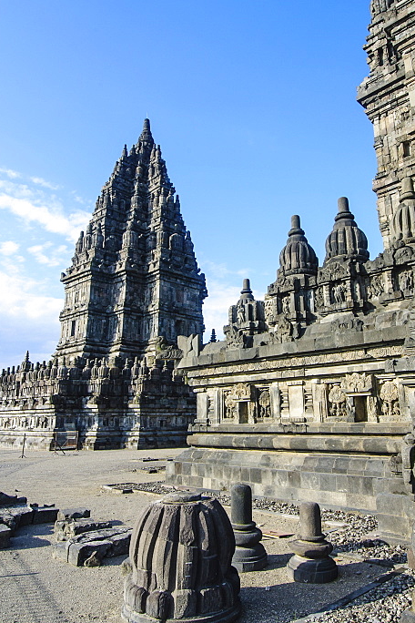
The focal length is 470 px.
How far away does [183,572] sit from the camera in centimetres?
469

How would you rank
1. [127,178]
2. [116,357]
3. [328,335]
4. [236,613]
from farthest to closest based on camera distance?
1. [127,178]
2. [116,357]
3. [328,335]
4. [236,613]

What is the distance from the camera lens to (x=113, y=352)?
4585cm

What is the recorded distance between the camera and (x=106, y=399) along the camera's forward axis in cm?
3449

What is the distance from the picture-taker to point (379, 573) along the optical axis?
5856 millimetres

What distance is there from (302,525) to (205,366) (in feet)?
25.4

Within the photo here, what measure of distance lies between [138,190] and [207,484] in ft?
149

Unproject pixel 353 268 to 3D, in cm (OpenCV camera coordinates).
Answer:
(572, -170, 1810)

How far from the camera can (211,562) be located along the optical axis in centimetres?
480

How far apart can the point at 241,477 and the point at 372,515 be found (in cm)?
380

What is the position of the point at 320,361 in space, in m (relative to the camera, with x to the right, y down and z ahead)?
(2.55, 1.10, 10.55)

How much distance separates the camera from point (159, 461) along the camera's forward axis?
23.0 m

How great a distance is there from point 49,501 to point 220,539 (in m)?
8.76

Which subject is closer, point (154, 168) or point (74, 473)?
point (74, 473)

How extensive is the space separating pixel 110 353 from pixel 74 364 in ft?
11.0

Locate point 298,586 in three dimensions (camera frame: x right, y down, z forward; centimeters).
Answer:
(110, 326, 576)

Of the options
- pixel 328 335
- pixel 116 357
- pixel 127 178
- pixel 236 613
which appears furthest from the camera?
pixel 127 178

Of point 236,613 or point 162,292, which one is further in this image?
point 162,292

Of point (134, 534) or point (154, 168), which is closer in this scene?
point (134, 534)

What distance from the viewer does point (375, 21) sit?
25.5 m

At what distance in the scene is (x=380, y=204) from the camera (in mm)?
22464

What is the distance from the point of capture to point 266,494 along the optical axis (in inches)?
425

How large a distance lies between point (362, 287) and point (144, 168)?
44.2 metres
